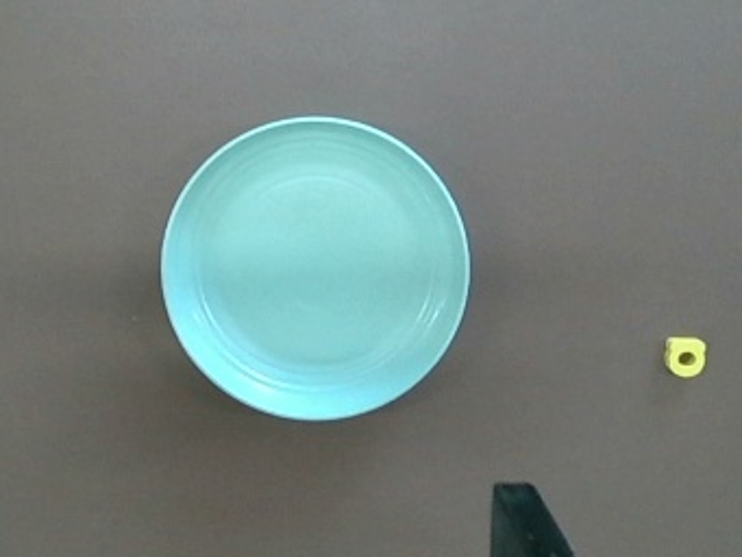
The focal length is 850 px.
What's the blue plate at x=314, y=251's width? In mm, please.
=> 196 mm.
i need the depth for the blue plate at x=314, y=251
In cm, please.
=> 56.2 cm.
